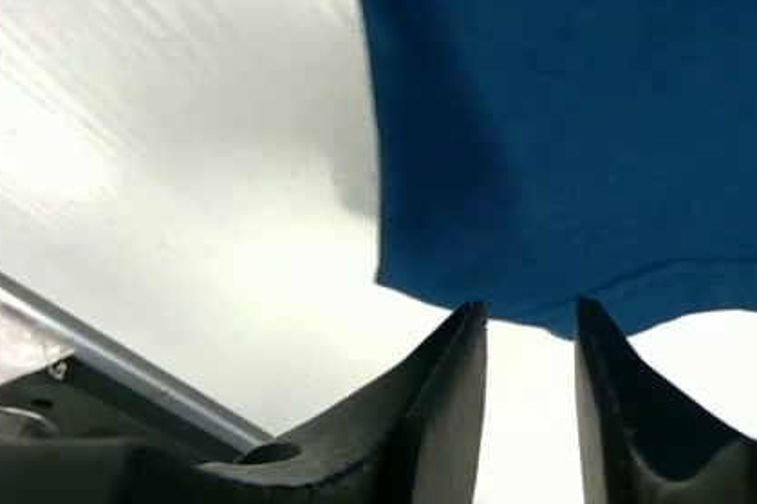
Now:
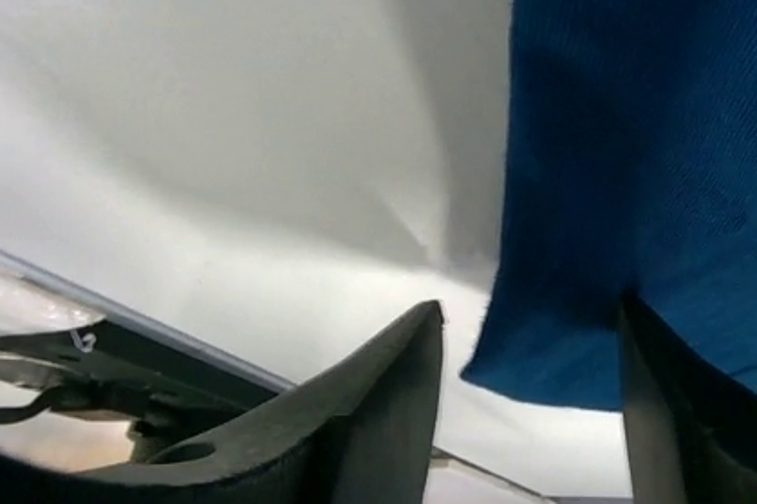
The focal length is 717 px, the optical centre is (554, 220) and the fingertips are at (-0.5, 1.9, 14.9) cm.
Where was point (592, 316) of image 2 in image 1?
[477, 215]
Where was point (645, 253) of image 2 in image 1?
[497, 127]
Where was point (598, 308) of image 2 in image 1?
[479, 200]
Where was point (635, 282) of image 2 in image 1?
[500, 161]
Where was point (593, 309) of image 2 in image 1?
[475, 203]
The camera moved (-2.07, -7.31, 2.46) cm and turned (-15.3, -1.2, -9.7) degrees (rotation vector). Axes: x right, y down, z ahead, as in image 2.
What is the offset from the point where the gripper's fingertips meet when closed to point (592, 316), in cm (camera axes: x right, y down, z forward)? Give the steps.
In image 1: (477, 215)
Lens distortion: small
Corrected for the turn = (477, 215) rotated by (15.3, 1.2, 9.7) degrees = (508, 7)
Disparity in y = 7 - 316 = -309 px
Pixels from centre = 7 - 220 = -213 px
Depth = (focal length * move down - pixels from centre * move ahead) / disparity = (717 * (-7.31) - (-213) * 2.46) / (-309) = (-5241.27 - (-523.98)) / (-309) = -4717.29 / (-309) = 15.3 cm
Right of the camera = (x - centre x) * depth / focal length = (592 - 554) * 15.3 / 717 = 0.8 cm
Down from the camera = (y - centre y) * depth / focal length = (316 - 220) * 15.3 / 717 = 2.0 cm
From the fingertips = (right, down, depth) - fingertips = (0.8, 2.0, 15.3) - (-0.5, 1.9, 14.9) = (1.3, 0.1, 0.4) cm
Would closing now pinch that exact spot? yes
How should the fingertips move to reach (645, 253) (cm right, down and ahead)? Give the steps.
In image 1: (497, 127)
Lens distortion: small
Corrected for the turn = (497, 127) rotated by (15.3, 1.2, 9.7) degrees = (543, -87)
Disparity in y = -87 - 253 = -340 px
Pixels from centre = -87 - 220 = -307 px
Depth = (focal length * move down - pixels from centre * move ahead) / disparity = (717 * (-7.31) - (-307) * 2.46) / (-340) = (-5241.27 - (-755.22)) / (-340) = -4486.05 / (-340) = 13.2 cm
Right of the camera = (x - centre x) * depth / focal length = (645 - 554) * 13.2 / 717 = 1.7 cm
Down from the camera = (y - centre y) * depth / focal length = (253 - 220) * 13.2 / 717 = 0.6 cm
From the fingertips = (right, down, depth) - fingertips = (1.7, 0.6, 13.2) - (-0.5, 1.9, 14.9) = (2.2, -1.3, -1.7) cm
Would closing now pinch that exact spot? no
